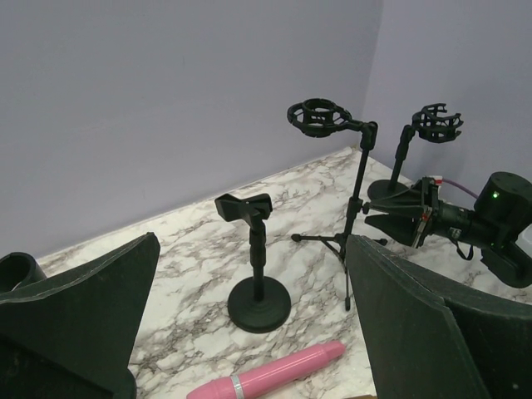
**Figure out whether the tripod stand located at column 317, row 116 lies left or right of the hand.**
It's right for the tripod stand located at column 317, row 116.

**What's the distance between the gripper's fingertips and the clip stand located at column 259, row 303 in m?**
About 0.426 m straight-line.

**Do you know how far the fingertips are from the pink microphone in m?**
I estimate 0.362 m.

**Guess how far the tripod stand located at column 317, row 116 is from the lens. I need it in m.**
Roughly 0.483 m from the viewpoint.

